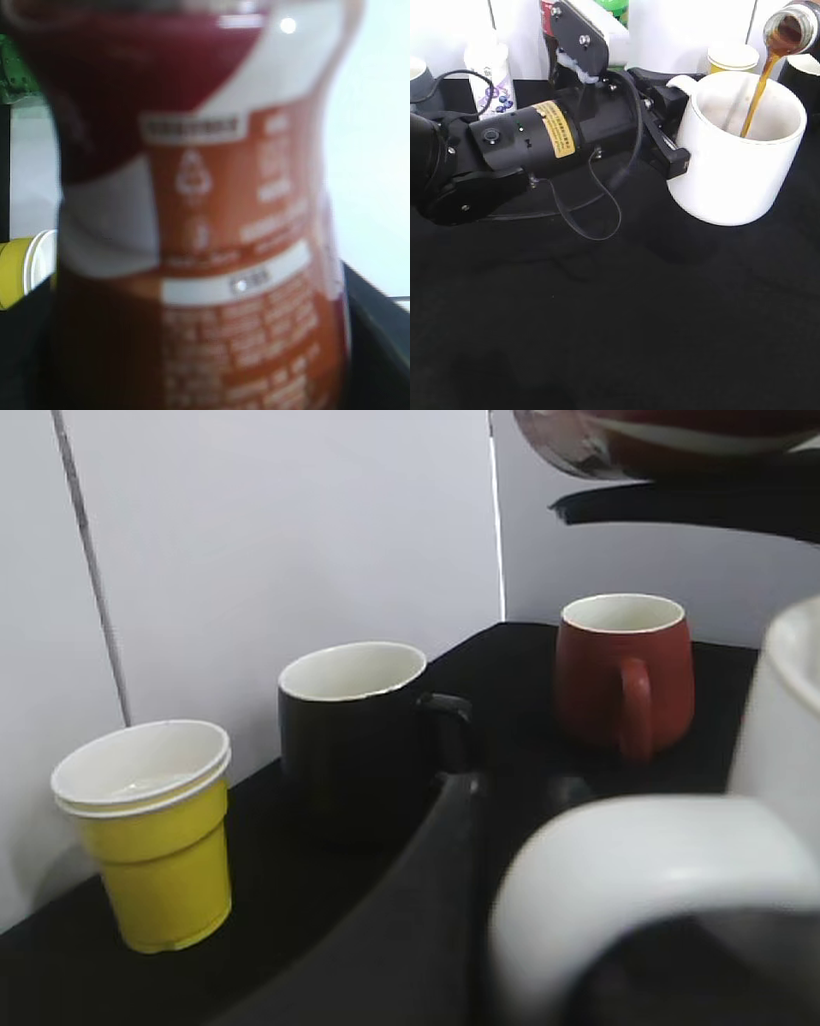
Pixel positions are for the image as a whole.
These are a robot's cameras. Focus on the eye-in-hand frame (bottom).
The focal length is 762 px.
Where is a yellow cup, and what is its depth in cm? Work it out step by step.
Pixel: (148, 832)
Endpoints: (140, 724), (143, 952)
Size in pixels = √((143 - 140)² + (952 - 724)²) = 228 px
Physical size ≈ 10.4 cm
Depth = focal length × physical size / size in pixels = 762 × 10.4 / 228 = 34.8 cm
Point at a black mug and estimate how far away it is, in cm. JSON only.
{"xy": [359, 738], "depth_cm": 39.8}
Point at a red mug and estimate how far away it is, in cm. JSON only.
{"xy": [625, 670], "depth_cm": 47.2}
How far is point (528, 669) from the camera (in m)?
0.65
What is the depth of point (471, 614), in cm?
73.9
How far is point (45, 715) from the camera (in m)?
0.38
